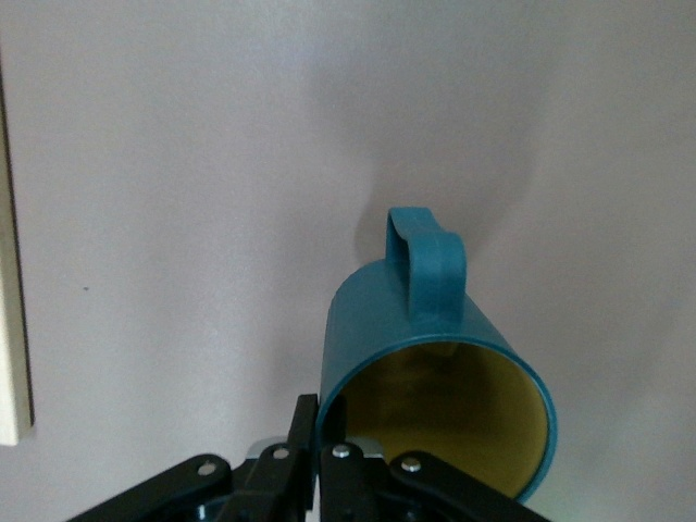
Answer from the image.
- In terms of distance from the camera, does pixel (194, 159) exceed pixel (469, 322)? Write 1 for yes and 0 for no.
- 1
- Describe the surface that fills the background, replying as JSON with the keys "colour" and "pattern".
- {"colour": "pale grey-white", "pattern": "plain"}
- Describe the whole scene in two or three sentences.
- A blue-teal mug with a yellow interior lies on its side, with its open end facing the camera and its handle pointing up. Black gripper fingers with metal screws reach in from the bottom edge and meet its rim. The background is a plain pale surface with soft shadows, and part of a cream-coloured object shows at the left edge.
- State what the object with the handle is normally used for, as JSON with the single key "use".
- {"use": "holding drinks"}
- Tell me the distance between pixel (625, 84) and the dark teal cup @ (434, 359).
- My estimate is 18.9 centimeters.
